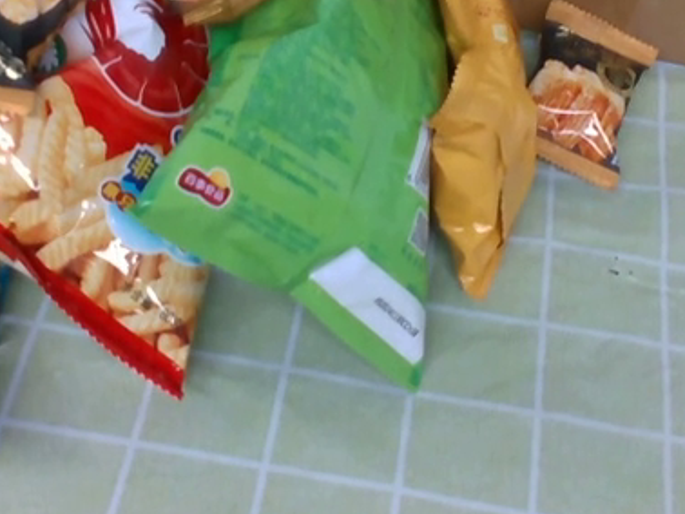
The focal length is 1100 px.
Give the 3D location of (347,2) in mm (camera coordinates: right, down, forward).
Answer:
(2, -87, 372)

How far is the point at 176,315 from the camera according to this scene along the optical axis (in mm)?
385

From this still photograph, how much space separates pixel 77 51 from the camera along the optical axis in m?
0.38

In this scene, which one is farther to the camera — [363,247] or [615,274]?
[615,274]

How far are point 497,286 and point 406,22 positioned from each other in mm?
111

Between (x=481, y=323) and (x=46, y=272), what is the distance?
6.49 inches

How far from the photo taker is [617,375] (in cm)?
41.8

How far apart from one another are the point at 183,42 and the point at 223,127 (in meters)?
0.07

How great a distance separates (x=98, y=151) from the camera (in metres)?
0.37

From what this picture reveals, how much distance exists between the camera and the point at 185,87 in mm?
392

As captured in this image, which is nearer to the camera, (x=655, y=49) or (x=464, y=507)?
(x=464, y=507)

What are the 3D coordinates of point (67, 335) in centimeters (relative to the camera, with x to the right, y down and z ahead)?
(-10.2, 2.9, 41.1)

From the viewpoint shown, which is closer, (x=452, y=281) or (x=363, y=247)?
(x=363, y=247)

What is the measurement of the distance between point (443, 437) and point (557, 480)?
4.3 centimetres

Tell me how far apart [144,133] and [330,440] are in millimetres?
127

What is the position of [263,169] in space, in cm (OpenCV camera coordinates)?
(-2.5, -2.8, 34.7)

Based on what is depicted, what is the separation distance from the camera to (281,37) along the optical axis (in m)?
0.36

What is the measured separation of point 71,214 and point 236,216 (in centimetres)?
6.3

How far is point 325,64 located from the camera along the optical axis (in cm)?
36.1

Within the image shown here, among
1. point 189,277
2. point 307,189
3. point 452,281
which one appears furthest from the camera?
point 452,281

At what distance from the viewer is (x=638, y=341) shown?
16.83 inches

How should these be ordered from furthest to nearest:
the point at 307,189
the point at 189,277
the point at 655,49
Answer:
1. the point at 655,49
2. the point at 189,277
3. the point at 307,189

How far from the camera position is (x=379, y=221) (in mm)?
376
